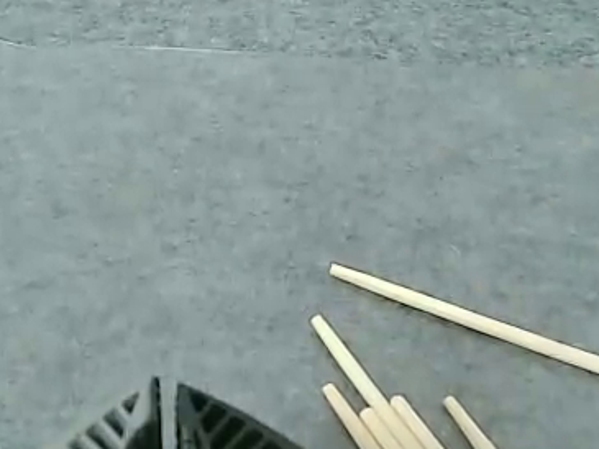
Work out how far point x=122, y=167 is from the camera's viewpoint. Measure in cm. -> Close to 31.5 cm.
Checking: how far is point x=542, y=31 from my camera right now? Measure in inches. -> The depth is 15.7 in.
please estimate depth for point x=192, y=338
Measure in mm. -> Estimated at 258 mm.
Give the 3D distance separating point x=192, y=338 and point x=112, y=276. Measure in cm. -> Around 4.3 cm.
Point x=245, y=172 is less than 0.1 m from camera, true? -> nope
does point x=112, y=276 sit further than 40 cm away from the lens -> nope
